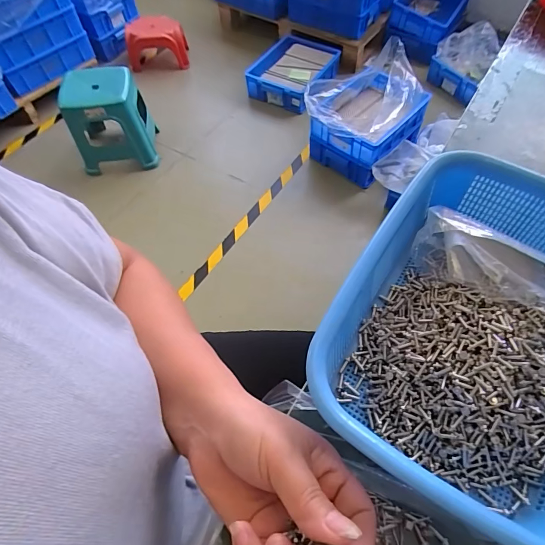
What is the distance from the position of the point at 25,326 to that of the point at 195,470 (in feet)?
0.439

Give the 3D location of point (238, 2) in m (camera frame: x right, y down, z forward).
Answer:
(-0.175, -1.486, 2.094)

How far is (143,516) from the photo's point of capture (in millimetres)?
230

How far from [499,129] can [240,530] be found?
525 millimetres

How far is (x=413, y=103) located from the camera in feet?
4.423

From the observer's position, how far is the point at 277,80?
169.2cm

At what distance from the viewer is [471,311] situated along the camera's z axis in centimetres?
28.3

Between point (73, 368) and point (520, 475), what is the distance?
0.303m

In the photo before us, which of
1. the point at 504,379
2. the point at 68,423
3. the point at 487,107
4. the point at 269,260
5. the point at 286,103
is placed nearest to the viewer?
the point at 68,423

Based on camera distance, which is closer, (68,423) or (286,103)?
(68,423)

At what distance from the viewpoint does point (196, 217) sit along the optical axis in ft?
4.920

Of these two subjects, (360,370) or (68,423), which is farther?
(360,370)

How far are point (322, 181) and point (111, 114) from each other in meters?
0.814

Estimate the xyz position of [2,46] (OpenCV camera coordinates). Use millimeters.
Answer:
(-1069, -903, 1601)

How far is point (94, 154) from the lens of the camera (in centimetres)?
157.2

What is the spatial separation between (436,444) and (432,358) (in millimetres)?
61

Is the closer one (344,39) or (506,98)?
(506,98)

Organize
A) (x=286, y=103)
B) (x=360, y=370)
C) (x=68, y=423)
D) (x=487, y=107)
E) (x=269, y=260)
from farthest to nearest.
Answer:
(x=286, y=103), (x=269, y=260), (x=487, y=107), (x=360, y=370), (x=68, y=423)

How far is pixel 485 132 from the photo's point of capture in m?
0.456

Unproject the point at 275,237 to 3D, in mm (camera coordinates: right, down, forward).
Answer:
(17, -123, 1318)

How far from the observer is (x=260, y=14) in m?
2.032

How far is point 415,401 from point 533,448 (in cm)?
8.7

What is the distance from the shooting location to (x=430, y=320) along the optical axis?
0.958ft
